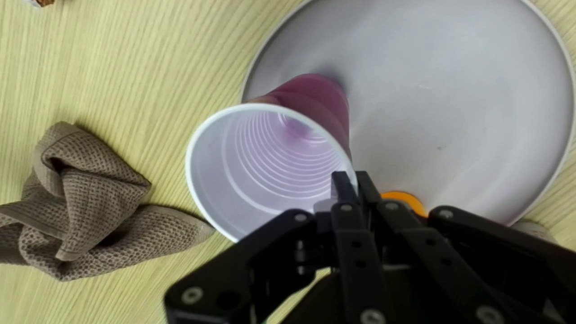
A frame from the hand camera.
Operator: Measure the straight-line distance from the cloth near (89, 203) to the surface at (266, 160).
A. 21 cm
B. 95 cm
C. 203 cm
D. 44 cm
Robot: A
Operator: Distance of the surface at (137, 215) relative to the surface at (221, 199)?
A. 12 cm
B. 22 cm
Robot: B
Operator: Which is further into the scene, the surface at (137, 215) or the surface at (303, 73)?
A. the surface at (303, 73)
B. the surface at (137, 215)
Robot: B
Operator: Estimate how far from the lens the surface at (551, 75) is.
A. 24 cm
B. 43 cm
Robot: A
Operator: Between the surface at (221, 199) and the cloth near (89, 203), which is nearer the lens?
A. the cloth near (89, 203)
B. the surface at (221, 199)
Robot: B
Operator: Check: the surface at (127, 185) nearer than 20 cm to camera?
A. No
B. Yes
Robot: A
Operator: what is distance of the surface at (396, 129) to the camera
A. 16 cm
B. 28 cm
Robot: B
